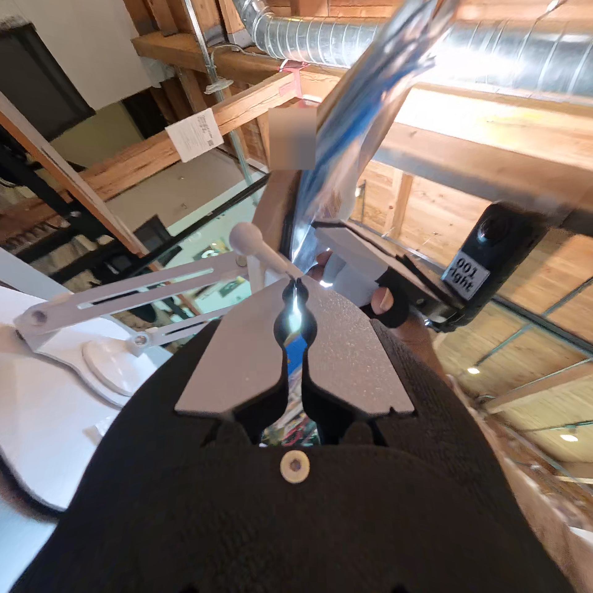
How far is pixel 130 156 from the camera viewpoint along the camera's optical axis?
2.01 metres

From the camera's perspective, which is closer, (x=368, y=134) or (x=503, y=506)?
(x=503, y=506)

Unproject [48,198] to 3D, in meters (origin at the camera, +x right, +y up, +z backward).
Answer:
(-1.054, 0.416, -1.055)

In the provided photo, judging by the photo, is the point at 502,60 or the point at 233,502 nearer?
the point at 233,502

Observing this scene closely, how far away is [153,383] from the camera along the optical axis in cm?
7.1

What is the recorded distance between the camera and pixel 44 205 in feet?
6.03

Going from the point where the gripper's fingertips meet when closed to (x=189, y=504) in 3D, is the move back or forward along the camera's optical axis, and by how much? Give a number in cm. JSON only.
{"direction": "back", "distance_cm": 10.0}

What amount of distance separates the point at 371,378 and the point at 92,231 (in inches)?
61.65

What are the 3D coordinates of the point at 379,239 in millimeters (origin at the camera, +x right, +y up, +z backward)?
(74, 50, -220)

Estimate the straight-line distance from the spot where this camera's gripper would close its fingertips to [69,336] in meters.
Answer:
0.19

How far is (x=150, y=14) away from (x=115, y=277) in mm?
6444

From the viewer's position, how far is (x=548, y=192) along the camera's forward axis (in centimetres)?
160.8

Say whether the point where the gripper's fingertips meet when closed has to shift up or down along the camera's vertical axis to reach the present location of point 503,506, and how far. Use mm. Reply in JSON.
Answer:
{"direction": "down", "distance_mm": 50}

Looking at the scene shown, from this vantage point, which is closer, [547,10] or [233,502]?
[233,502]

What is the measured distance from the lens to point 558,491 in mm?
4076

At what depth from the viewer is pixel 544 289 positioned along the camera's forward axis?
2579 mm

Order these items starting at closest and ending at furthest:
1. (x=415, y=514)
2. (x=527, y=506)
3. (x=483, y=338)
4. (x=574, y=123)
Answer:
(x=415, y=514), (x=527, y=506), (x=574, y=123), (x=483, y=338)

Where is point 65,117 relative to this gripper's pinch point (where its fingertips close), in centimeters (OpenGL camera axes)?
(-149.6, 114.8, -146.4)

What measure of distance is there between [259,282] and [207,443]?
0.353 feet

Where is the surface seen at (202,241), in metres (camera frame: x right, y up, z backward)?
(-1.876, 1.103, -4.980)

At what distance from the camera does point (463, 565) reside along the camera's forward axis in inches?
1.52

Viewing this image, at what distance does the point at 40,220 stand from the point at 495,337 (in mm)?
5090

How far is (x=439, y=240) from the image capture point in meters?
3.15

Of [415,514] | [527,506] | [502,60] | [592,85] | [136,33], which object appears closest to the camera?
[415,514]

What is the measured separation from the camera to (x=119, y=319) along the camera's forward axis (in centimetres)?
228.4

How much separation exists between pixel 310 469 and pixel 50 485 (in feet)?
0.44

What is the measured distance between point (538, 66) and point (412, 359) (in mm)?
1875
